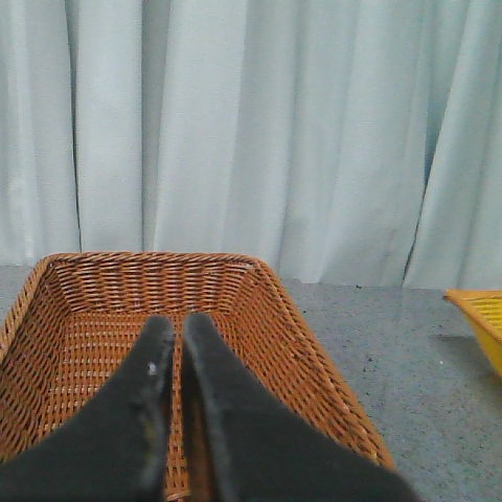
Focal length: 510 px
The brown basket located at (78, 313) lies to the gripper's left.
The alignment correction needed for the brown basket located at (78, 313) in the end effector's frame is 3.8 inches to the left and 7.8 inches down.
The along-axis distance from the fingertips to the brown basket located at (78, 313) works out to 14.9 inches.
